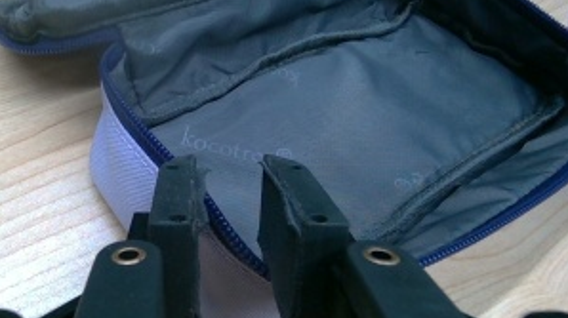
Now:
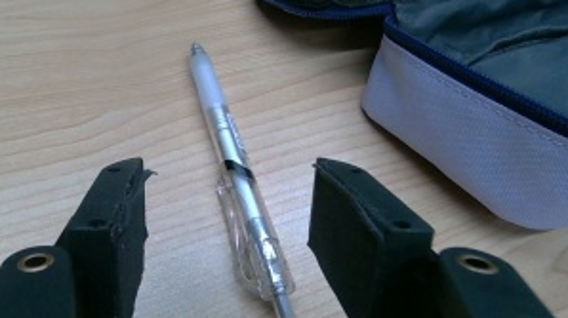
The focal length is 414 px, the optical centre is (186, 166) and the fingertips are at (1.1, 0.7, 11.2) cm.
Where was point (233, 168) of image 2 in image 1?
out of view
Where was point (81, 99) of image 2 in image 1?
out of view
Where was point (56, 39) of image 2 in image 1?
out of view
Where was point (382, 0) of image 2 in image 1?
[99, 26]
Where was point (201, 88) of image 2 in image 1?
out of view
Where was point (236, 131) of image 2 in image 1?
out of view
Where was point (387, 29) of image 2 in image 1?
[100, 67]
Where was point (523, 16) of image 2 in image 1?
[301, 21]
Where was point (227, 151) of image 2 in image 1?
out of view
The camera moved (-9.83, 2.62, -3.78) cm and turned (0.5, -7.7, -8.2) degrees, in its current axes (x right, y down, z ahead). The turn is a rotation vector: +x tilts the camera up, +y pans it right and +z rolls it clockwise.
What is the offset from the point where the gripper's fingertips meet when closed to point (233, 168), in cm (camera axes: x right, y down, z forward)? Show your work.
Same point in image 1: out of view, so can't triangulate
Depth ~ 15.9 cm
Right of the camera = (x - centre x) * depth / focal length = (233 - 186) * 15.9 / 414 = 1.8 cm
Down from the camera = (y - centre y) * depth / focal length = (168 - 166) * 15.9 / 414 = 0.1 cm
From the fingertips = (right, down, depth) - fingertips = (1.8, 0.1, 15.9) - (1.1, 0.7, 11.2) = (0.7, -0.6, 4.7) cm
Between the fingers? no
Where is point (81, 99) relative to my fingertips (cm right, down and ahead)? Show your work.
Same point in image 1: out of view, so can't triangulate
Depth ~ 19.4 cm
Right of the camera = (x - centre x) * depth / focal length = (81 - 186) * 19.4 / 414 = -4.9 cm
Down from the camera = (y - centre y) * depth / focal length = (99 - 166) * 19.4 / 414 = -3.1 cm
From the fingertips = (right, down, depth) - fingertips = (-4.9, -3.1, 19.4) - (1.1, 0.7, 11.2) = (-6.0, -3.8, 8.2) cm
Between the fingers? no
